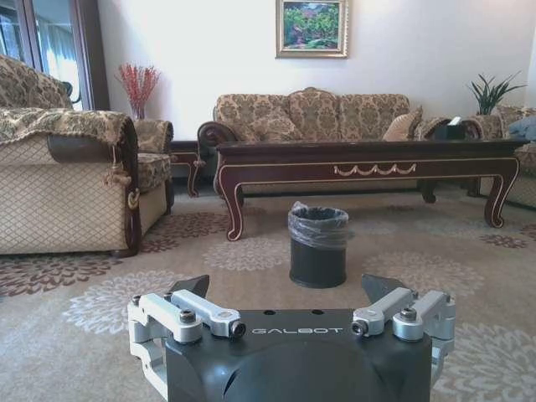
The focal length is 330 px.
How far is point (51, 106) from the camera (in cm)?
190.0
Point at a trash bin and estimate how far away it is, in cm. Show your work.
Pixel: (319, 229)
Endpoints: (291, 244), (346, 244)
Size in pixels = 346 - 291 = 55 px
Real size: about 20.2 cm
Depth = focal length * real size / size in pixels = 330 * 20.2 / 55 = 121.2 cm
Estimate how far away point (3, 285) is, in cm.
128.9
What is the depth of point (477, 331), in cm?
94.0
